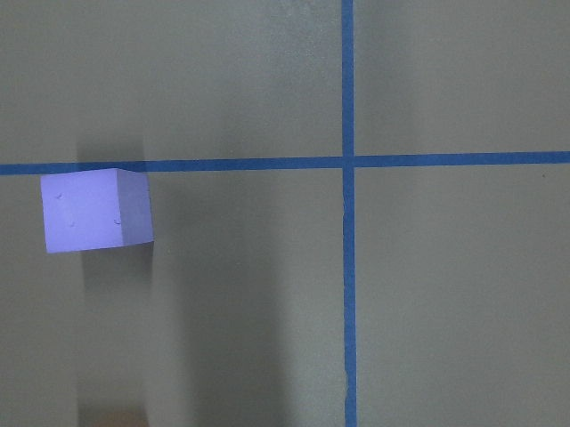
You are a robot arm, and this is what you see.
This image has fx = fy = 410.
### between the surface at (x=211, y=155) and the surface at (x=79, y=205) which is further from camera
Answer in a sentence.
The surface at (x=211, y=155) is the farther one.

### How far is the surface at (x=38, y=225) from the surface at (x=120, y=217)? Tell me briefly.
Roughly 122 mm.

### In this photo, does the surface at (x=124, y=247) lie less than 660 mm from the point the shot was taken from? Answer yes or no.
Yes.

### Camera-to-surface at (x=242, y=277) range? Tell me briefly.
Approximately 365 mm.

